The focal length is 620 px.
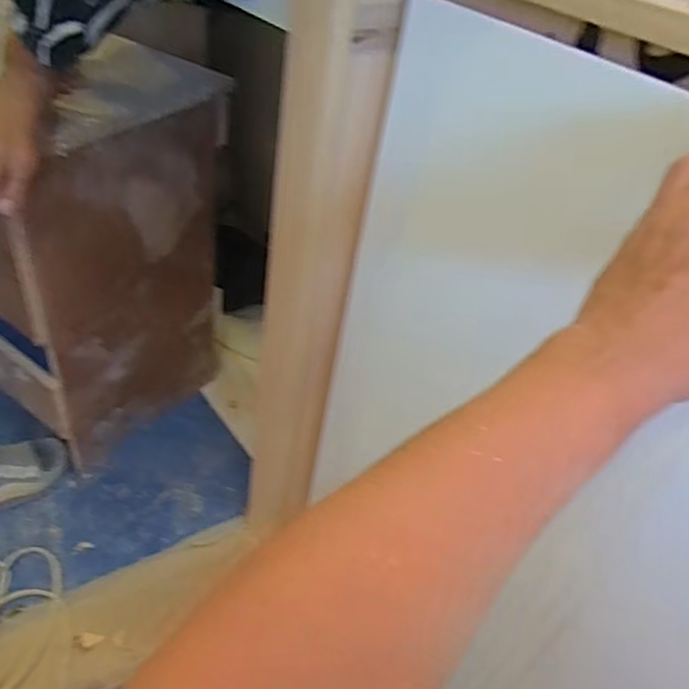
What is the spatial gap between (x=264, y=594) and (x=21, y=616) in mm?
849

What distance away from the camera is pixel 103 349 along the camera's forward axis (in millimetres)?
1002

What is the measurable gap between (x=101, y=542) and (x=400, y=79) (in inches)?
32.43

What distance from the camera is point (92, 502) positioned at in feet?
3.398

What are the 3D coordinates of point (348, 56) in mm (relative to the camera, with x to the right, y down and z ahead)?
(0, -251, 588)

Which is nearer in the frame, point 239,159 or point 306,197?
point 306,197

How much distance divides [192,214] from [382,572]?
0.887 meters

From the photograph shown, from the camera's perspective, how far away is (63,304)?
896mm

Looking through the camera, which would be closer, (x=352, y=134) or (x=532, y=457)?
(x=532, y=457)

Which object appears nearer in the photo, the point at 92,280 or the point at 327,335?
the point at 327,335

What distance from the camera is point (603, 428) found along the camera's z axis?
300 millimetres

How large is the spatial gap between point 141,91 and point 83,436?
1.869 feet

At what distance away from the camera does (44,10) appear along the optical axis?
0.684m

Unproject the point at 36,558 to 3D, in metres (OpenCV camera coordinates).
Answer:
(-0.506, 0.350, 0.929)

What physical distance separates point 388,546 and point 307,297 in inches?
20.43

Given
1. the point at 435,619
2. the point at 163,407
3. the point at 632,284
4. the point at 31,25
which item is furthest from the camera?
the point at 163,407

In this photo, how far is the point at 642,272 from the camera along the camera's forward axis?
1.104 ft

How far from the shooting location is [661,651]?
0.568m

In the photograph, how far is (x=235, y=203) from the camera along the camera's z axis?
1545mm

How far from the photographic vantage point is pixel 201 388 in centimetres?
129.3

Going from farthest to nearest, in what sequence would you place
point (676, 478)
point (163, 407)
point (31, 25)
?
point (163, 407)
point (31, 25)
point (676, 478)

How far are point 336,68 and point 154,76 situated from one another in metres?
0.497

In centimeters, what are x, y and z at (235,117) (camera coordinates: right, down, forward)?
(-25.9, -51.6, 148.1)
